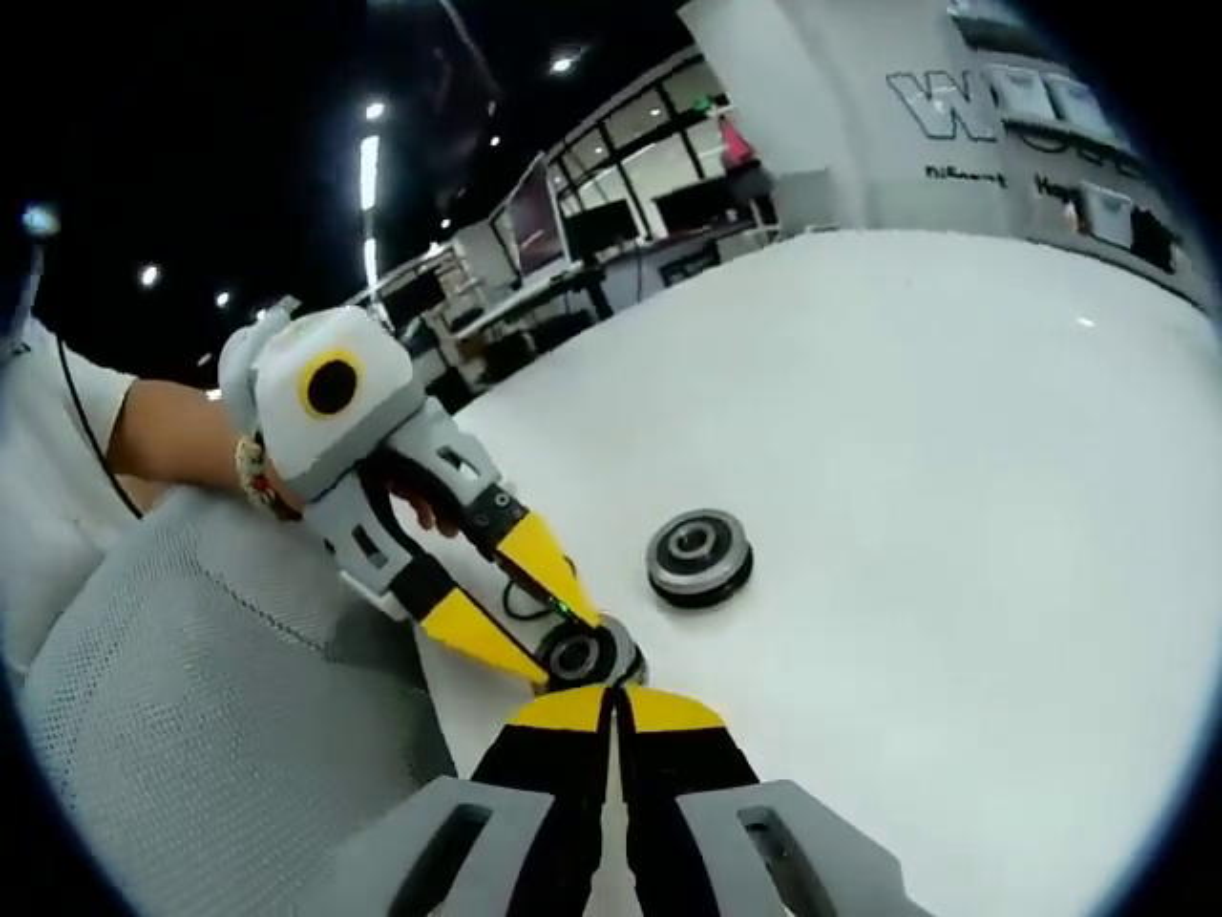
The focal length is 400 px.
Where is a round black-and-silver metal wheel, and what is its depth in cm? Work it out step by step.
Pixel: (697, 558)
Edge pixels: (650, 584), (745, 536)
Size in the image = sqrt((745 - 650)^2 + (584 - 536)^2) = 106 px
Physical size: about 4.2 cm
Distance from the camera = focal length * physical size / size in the image = 400 * 4.2 / 106 = 15.8 cm
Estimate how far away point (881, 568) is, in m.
0.131
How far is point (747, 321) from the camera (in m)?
0.405
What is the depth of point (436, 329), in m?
3.312
